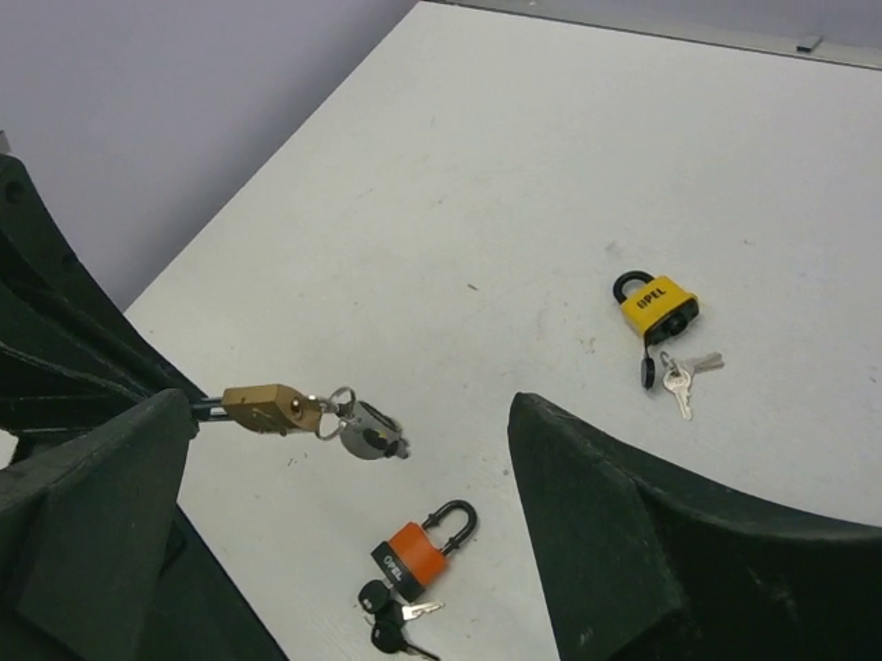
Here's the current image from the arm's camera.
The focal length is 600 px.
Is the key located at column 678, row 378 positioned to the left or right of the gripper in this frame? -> That's right.
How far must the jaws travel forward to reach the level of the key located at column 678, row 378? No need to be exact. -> 18 cm from the fingertips.
